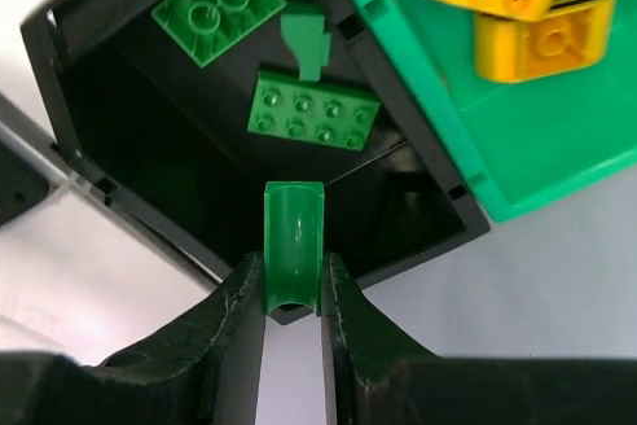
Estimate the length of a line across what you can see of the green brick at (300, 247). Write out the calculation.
Real span ~ 1.6 cm
Edge pixels: (264, 247), (323, 248)
Span in the image = sqrt((323 - 264)**2 + (248 - 247)**2) = 59 px
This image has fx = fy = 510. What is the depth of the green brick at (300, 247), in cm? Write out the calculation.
Depth = focal length * real span / span in the image = 510 * 1.6 / 59 = 13.8 cm
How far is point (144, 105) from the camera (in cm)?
23.9
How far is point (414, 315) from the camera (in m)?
0.335
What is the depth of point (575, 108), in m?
0.237
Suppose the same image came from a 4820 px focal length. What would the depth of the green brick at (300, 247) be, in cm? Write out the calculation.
Depth = focal length * real span / span in the image = 4820 * 1.6 / 59 = 130.7 cm
